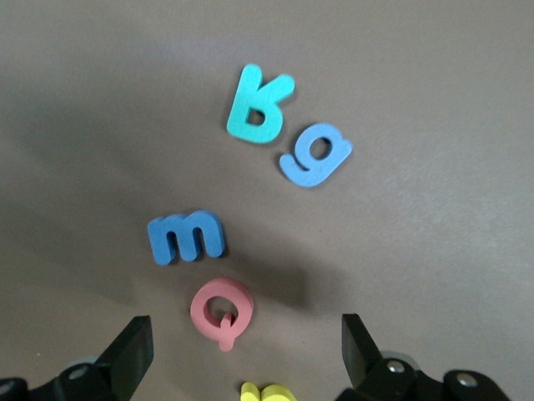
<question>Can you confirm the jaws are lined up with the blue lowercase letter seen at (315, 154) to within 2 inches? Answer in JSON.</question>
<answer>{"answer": false}</answer>
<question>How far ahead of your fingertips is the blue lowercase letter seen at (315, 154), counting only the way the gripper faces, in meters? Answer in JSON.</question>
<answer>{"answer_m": 0.008}</answer>
